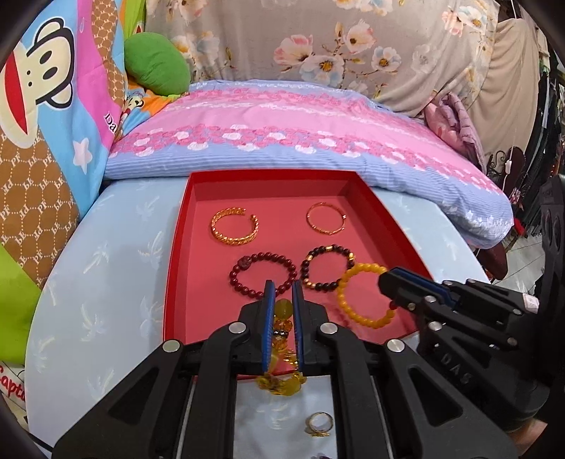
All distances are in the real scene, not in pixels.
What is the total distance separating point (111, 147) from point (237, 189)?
32.6 centimetres

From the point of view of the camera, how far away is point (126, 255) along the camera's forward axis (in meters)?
0.213

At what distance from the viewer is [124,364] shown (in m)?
0.128

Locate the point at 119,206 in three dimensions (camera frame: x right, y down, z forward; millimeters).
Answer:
(-256, -37, 271)

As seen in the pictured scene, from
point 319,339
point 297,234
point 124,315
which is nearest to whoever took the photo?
point 319,339

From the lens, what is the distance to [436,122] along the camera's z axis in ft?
2.708

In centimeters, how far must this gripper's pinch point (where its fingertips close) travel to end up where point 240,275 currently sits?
9.8

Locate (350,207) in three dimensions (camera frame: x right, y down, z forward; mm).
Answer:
(103, -34, 321)

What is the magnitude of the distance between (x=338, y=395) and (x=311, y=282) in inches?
6.76

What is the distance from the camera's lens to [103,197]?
0.911 ft

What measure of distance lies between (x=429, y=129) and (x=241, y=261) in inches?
48.71

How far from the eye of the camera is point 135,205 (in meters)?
0.277

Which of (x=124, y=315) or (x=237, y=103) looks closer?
(x=124, y=315)

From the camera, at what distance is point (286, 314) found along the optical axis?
115 mm

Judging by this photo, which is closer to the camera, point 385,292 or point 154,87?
point 385,292

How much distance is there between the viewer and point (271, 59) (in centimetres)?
78.7

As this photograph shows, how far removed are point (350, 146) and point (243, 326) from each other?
43.6cm

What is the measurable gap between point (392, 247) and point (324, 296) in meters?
0.104

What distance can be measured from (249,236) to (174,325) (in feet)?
0.441

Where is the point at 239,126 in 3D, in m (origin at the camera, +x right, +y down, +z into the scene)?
(-0.093, -0.222, 0.429)

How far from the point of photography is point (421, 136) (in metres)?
0.718

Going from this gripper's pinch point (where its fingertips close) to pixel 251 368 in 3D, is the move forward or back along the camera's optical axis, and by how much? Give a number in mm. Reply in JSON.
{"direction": "back", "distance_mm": 64}

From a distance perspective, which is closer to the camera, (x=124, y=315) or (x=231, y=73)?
(x=124, y=315)

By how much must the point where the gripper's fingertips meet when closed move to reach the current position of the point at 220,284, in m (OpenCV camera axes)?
(-0.062, 0.020, 0.077)

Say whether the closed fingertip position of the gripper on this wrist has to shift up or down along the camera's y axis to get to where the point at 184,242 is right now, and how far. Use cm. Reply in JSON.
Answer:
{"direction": "up", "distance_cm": 2.1}

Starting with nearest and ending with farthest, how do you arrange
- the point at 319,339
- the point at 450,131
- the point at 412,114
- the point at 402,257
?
the point at 319,339, the point at 402,257, the point at 450,131, the point at 412,114

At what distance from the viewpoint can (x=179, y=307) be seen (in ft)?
0.545
